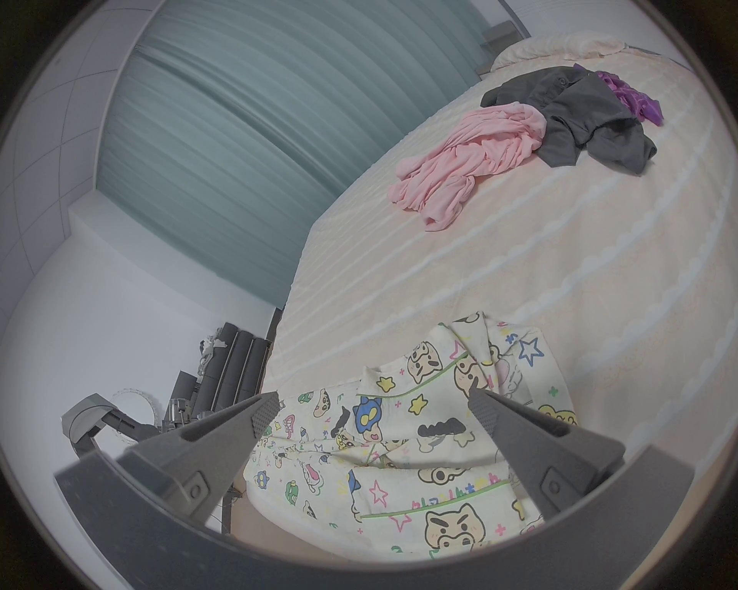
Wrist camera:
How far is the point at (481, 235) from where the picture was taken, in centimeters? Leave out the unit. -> 25.9
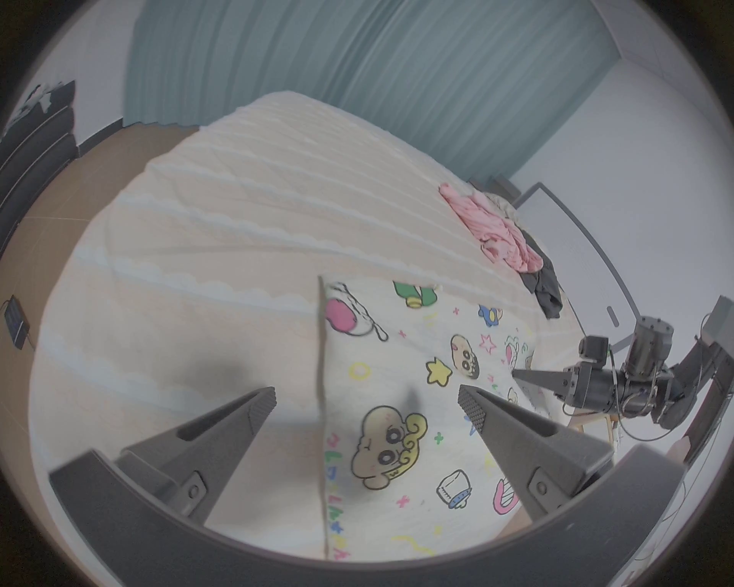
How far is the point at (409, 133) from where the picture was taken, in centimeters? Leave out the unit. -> 118.6
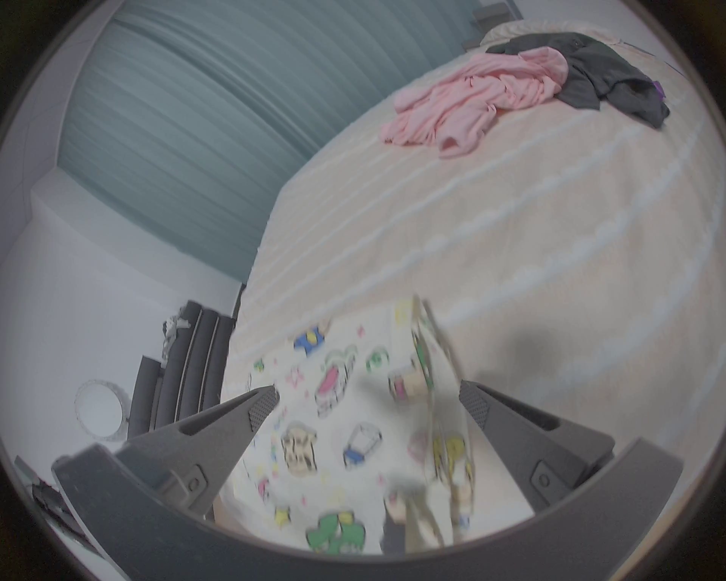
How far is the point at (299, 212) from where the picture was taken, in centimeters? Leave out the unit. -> 55.2
